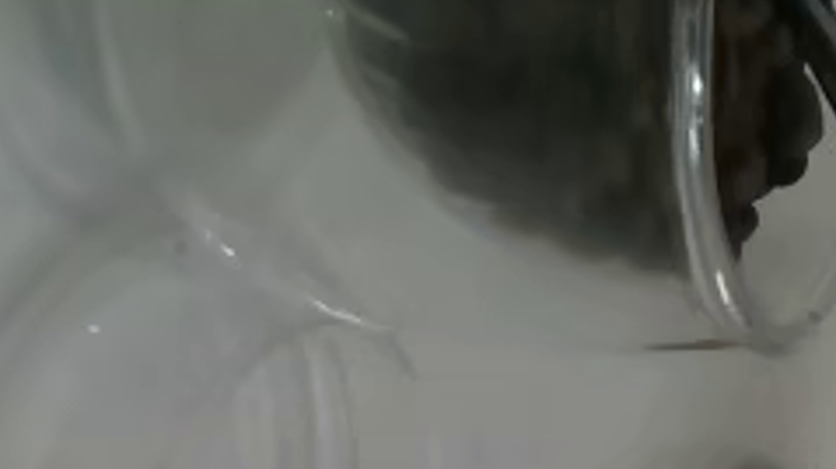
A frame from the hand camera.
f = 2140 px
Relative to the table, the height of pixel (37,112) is 0.000 m.
